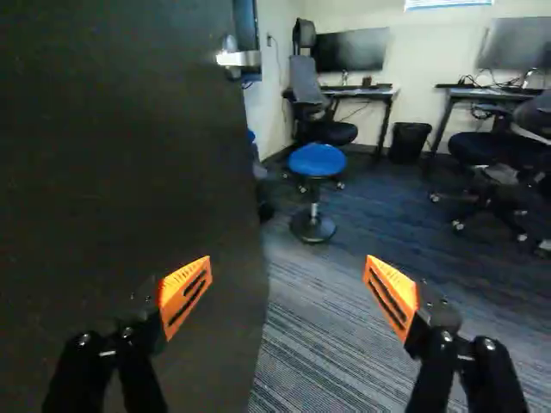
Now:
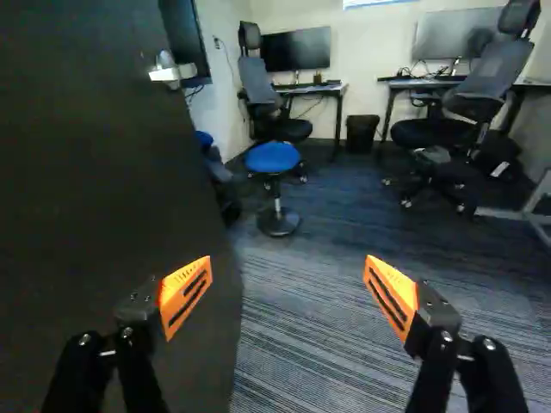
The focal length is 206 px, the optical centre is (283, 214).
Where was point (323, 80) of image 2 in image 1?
[373, 83]
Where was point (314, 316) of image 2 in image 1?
[343, 336]
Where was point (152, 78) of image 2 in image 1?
[219, 62]
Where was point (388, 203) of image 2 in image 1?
[435, 222]
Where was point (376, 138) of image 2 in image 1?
[425, 149]
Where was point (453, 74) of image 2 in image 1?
[524, 87]
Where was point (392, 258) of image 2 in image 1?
[433, 284]
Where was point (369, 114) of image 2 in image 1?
[420, 122]
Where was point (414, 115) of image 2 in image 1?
[474, 128]
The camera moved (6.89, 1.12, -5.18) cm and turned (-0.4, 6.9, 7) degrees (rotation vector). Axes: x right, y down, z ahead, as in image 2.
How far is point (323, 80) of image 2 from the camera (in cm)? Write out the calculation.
In image 1: (373, 83)
Lens distortion: small
Corrected for the turn = (373, 83) rotated by (0.4, -6.9, -7) degrees = (329, 78)
Parallax in x = 329 - 323 = 6 px, too small to triangulate
Estimated depth ≈ 254.3 cm
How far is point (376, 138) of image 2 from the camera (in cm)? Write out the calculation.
In image 1: (425, 149)
Lens distortion: small
Corrected for the turn = (425, 149) rotated by (0.4, -6.9, -7) degrees = (383, 138)
Parallax in x = 383 - 376 = 7 px, too small to triangulate
Estimated depth ≈ 269.0 cm
